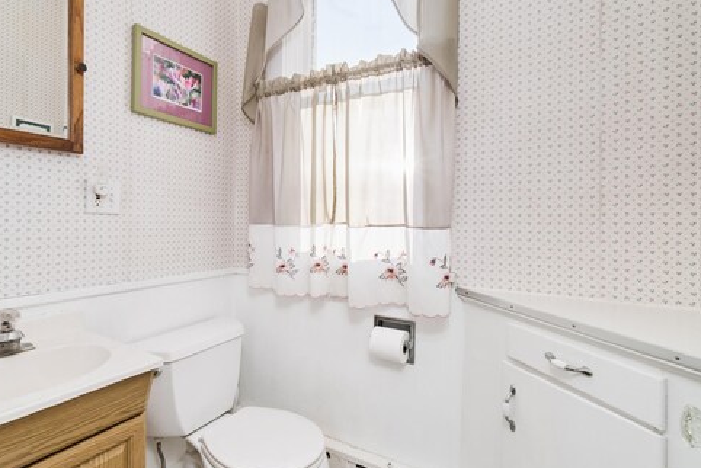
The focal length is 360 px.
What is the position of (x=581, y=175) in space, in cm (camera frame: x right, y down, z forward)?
(71, -18, 125)

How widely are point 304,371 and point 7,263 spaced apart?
119cm

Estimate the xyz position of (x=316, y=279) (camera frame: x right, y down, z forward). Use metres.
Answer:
(-0.16, 0.20, 1.55)

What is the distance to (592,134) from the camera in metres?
1.24

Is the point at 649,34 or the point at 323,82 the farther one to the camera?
the point at 323,82

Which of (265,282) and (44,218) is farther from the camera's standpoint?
(265,282)

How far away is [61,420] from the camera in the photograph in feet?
2.42

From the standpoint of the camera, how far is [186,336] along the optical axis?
1355mm

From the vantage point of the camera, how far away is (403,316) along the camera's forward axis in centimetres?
146

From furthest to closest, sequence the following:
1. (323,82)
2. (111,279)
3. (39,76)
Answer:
(323,82), (111,279), (39,76)

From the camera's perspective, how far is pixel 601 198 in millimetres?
1225

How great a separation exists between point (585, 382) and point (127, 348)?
1.21 meters

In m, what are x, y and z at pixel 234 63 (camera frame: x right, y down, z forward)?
(-0.60, -0.87, 1.81)

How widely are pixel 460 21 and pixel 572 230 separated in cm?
85

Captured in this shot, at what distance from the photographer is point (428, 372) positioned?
143 centimetres

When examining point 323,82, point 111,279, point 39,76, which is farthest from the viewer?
point 323,82

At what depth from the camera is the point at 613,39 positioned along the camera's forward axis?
121 centimetres

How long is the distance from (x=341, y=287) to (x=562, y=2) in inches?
48.5

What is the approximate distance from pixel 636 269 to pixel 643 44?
2.16 feet

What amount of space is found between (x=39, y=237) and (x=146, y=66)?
760 mm

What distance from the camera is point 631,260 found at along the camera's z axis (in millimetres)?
1195

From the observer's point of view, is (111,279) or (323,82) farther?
(323,82)

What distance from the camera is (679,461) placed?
0.74 m
